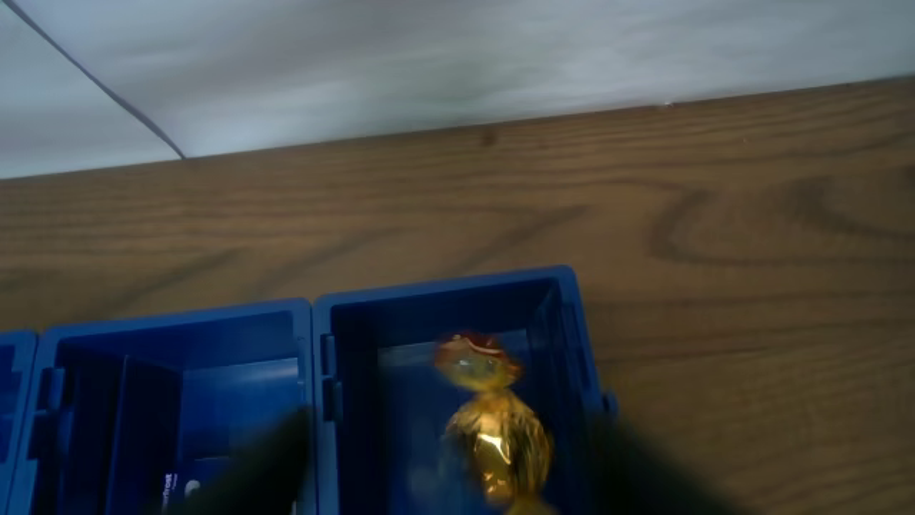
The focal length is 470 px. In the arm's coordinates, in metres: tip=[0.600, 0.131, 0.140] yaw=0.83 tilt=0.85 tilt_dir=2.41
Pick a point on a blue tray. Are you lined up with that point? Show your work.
Blue tray: at (137, 398)
Spot straight below the gripper: (459, 422)
Error right in the picture: about -0.141 m
Error up in the picture: about 0.005 m
Picture right, in the arm's axes = (cos(yaw), sin(yaw)) = (cos(0.83), sin(0.83)) = (0.675, 0.738)
Picture up, in the arm's axes = (-sin(yaw), cos(yaw)) = (-0.738, 0.675)
Move = error right * picture right + error up * picture up = -0.141 * (0.675, 0.738) + 0.005 * (-0.738, 0.675) = (-0.099, -0.101) m
New position = tip + move = (0.600, 0.131) + (-0.099, -0.101) = (0.501, 0.030) m
Length of the move = sqrt((-0.099)^2 + (-0.101)^2) = 0.141 m
Lined up (within 0.02 m)? 0.141 >= 0.02, so no
